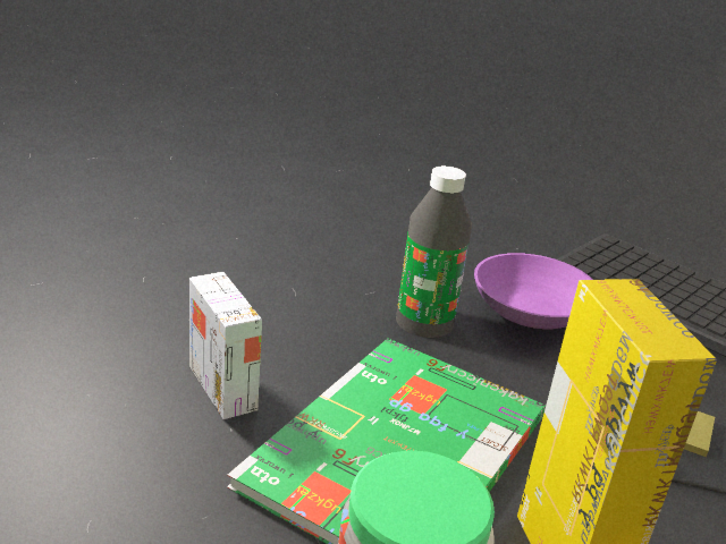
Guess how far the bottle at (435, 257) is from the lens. I'd estimate 0.747 m.
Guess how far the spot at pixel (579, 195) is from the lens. I'd estimate 1.141 m.
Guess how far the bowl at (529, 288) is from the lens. I'd estimate 0.881 m.
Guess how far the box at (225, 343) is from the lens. I'd estimate 0.618 m.
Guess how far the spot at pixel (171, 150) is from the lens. I'd estimate 1.135 m.
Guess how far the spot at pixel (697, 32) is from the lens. I'd estimate 2.264 m.
